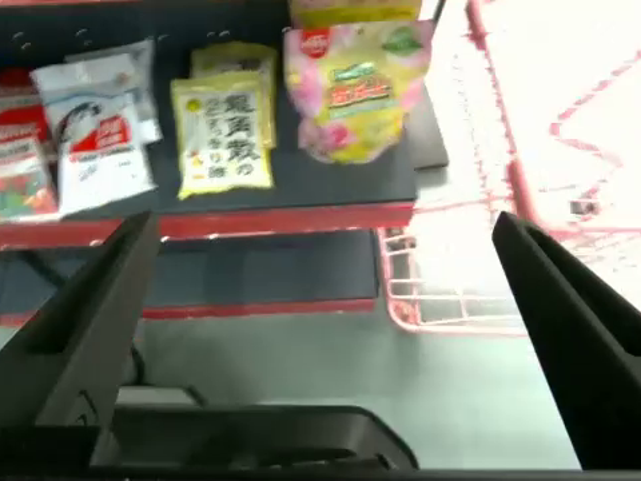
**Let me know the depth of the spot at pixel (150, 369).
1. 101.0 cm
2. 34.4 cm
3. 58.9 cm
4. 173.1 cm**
1.

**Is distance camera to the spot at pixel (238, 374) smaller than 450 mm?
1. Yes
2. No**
2.

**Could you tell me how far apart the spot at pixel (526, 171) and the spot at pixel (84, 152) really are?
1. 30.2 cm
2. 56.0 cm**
2.

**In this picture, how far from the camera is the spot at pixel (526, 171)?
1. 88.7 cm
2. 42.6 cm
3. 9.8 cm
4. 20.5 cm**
2.

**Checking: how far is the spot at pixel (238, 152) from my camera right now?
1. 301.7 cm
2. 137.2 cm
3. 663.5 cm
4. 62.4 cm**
4.

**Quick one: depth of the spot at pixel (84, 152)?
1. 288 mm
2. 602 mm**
2.

